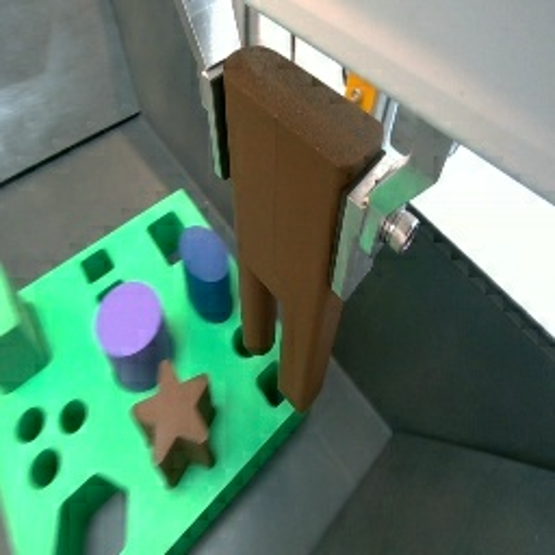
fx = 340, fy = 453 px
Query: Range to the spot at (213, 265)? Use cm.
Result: 28.0 centimeters
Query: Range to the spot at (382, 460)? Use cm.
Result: 30.6 centimeters
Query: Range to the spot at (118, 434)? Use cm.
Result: 26.4 centimeters
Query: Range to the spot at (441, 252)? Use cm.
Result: 24.7 centimeters
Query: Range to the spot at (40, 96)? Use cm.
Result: 46.2 centimeters
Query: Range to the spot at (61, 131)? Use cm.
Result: 47.3 centimeters
